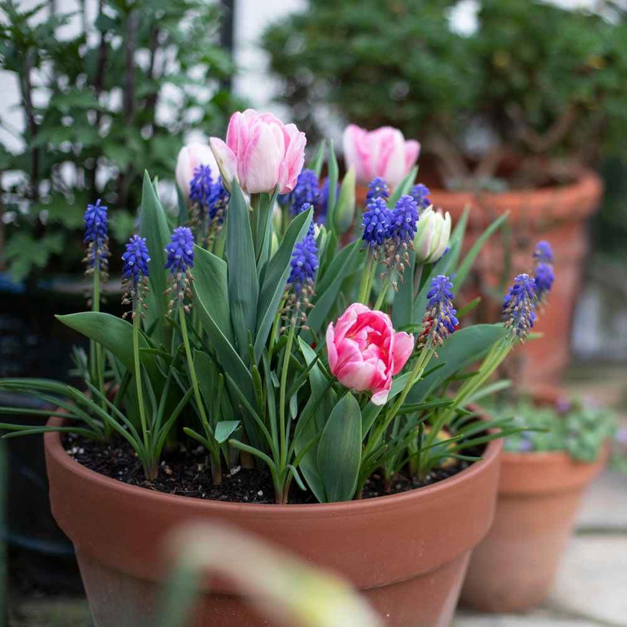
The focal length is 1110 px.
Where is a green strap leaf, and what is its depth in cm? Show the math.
Position in the image: (241, 272)
Opposite edges: (236, 179), (247, 365)
Span in the image = √((247 − 236)² + (365 − 179)²) = 186 px
Real span ≈ 13.3 cm
Distance from the camera = focal length × real span ÷ span in the image = 1110 × 13.3 ÷ 186 = 79.4 cm
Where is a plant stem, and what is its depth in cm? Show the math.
Position in the image: (200, 400)
Opposite edges: (179, 304), (220, 482)
Span in the image = √((220 − 179)² + (482 − 304)²) = 183 px
Real span ≈ 13.2 cm
Distance from the camera = focal length × real span ÷ span in the image = 1110 × 13.2 ÷ 183 = 80.1 cm
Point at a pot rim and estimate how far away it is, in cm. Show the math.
Position in the image: (263, 507)
Opposite edges: (47, 454), (495, 460)
Span in the image = √((495 − 47)² + (460 − 454)²) = 448 px
Real span ≈ 31.8 cm
Distance from the camera = focal length × real span ÷ span in the image = 1110 × 31.8 ÷ 448 = 78.8 cm
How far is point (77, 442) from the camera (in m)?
0.906
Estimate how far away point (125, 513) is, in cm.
77.5
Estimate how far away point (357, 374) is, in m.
0.733
